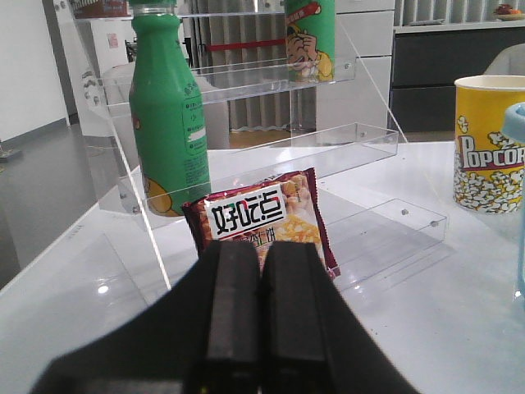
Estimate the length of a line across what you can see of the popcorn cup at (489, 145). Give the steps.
Physical size ~ 19.7 cm
Edge pixels: (489, 75), (489, 213)
Apparent size = 213 - 75 = 138 px
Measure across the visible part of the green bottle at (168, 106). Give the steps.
Physical size ~ 6.5 cm
Edge pixels: (130, 110), (203, 103)
Apparent size = sqrt((203 - 130)**2 + (110 - 103)**2) = 73 px
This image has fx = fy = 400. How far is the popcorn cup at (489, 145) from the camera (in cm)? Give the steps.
Depth = focal length * physical size / apparent size = 400 * 19.7 / 138 = 57.1 cm
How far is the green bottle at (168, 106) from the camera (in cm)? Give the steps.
Depth = focal length * physical size / apparent size = 400 * 6.5 / 73 = 35.6 cm
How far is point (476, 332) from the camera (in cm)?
36.1
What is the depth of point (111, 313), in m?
0.41
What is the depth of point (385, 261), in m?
0.47
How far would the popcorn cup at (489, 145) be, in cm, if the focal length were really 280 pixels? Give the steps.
Depth = focal length * physical size / apparent size = 280 * 19.7 / 138 = 40.0 cm
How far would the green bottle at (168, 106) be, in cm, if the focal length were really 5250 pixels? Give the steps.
Depth = focal length * physical size / apparent size = 5250 * 6.5 / 73 = 467.5 cm
